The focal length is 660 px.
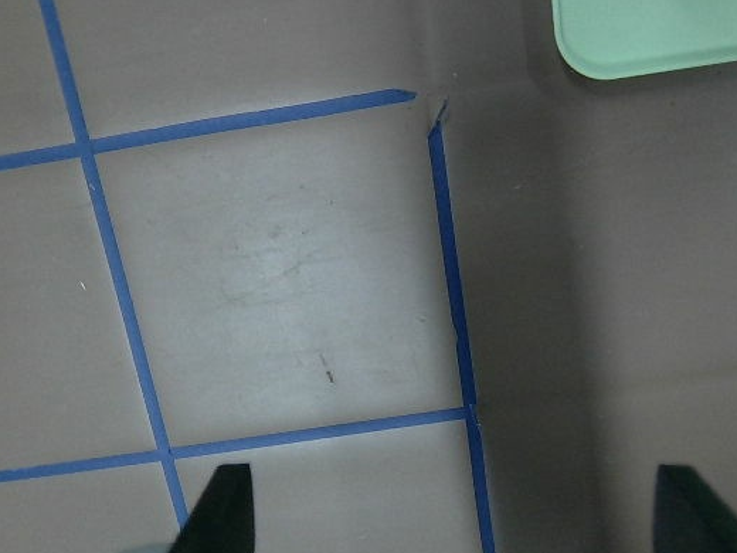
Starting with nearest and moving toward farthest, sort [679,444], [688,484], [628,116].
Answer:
[688,484] < [628,116] < [679,444]

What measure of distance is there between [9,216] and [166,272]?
121mm

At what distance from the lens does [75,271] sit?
505 millimetres

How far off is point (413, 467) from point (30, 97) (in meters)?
0.397

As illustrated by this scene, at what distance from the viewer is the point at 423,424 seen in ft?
1.728

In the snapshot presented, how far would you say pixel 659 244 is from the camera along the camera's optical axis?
47.5 cm

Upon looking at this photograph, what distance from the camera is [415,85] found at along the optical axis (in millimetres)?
455

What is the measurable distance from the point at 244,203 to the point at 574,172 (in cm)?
23.8

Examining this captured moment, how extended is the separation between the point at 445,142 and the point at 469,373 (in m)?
0.178

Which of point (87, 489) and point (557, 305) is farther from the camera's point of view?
point (87, 489)

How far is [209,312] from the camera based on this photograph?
508 millimetres

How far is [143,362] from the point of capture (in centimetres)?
52.3

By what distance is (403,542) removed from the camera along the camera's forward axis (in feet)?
1.834

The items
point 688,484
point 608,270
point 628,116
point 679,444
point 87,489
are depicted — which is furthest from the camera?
point 87,489

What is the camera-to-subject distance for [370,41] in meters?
0.449

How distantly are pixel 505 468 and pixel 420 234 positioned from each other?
0.676 ft

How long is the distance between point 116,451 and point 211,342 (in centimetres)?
12.8

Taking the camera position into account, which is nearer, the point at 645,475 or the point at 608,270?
the point at 608,270

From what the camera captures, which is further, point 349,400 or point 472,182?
point 349,400

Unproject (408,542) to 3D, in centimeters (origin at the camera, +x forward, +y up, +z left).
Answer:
(55.9, -22.3, -3.4)

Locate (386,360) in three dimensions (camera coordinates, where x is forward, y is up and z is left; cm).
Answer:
(51.2, -6.5, -1.4)

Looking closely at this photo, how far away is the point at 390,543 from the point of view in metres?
0.560

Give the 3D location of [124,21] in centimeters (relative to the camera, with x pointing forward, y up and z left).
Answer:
(45.3, 17.3, 16.6)
